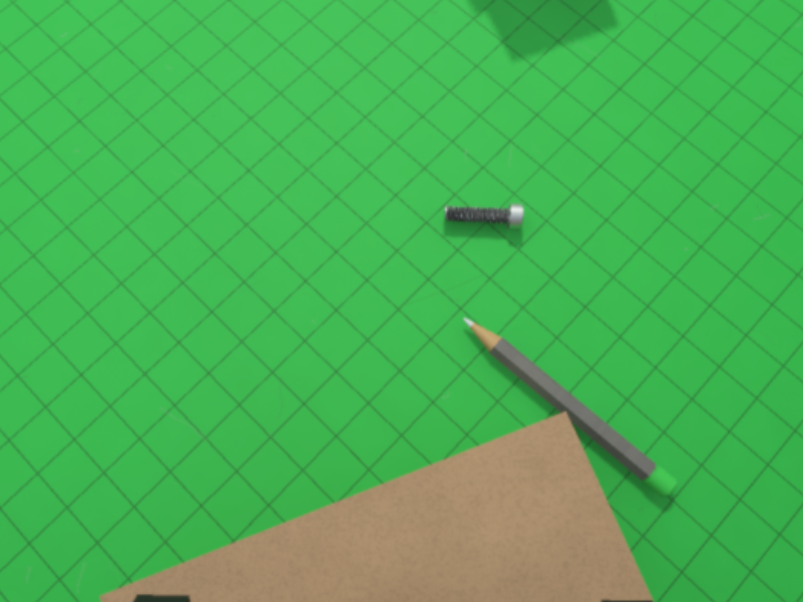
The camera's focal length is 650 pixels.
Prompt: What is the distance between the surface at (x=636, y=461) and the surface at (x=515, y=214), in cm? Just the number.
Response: 9.1

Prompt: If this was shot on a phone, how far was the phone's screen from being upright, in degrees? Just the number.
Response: 73

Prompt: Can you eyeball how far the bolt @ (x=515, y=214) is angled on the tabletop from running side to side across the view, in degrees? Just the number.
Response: 2

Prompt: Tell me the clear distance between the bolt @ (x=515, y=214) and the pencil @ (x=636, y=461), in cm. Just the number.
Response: 3.5

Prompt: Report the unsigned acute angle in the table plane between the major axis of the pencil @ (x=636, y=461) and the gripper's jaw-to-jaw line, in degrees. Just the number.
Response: 41

